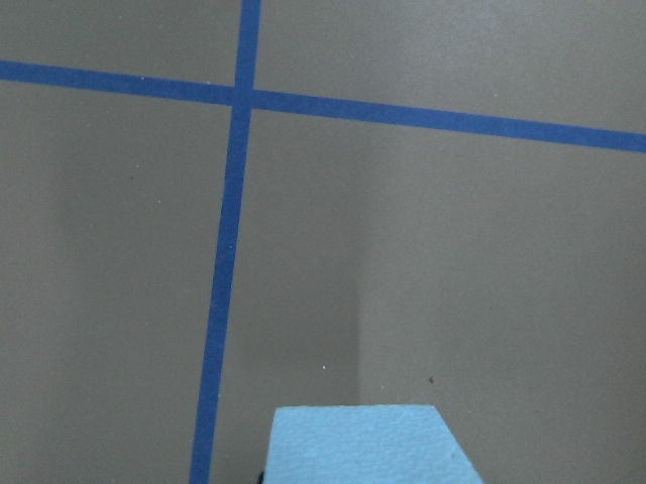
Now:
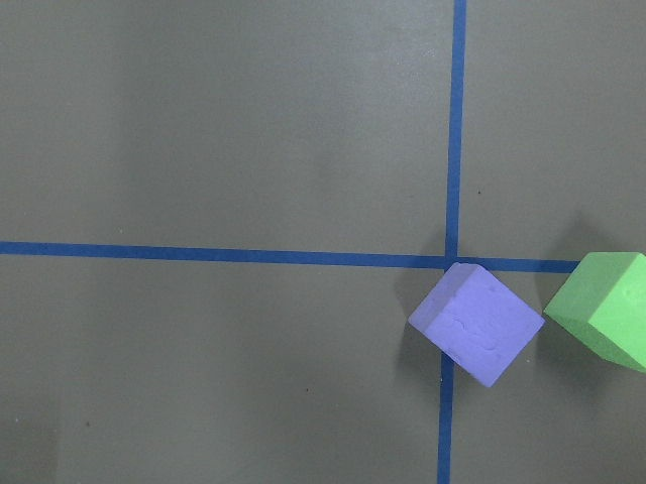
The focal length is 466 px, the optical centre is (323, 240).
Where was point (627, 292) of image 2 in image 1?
out of view
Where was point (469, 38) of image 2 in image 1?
out of view
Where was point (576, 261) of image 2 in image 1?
out of view
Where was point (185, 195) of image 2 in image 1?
[594, 49]
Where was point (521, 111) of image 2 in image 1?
out of view
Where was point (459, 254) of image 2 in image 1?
out of view
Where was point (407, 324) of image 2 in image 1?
out of view
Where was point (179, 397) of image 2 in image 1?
[566, 350]
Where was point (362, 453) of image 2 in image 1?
out of view
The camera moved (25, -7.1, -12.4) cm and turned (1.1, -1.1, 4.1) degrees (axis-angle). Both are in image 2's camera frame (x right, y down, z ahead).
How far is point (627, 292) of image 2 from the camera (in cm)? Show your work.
Match in image 1: out of view, so can't triangulate
Depth: about 31.0 cm
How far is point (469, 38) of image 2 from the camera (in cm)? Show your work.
Match in image 1: out of view, so can't triangulate
Depth: about 37.3 cm
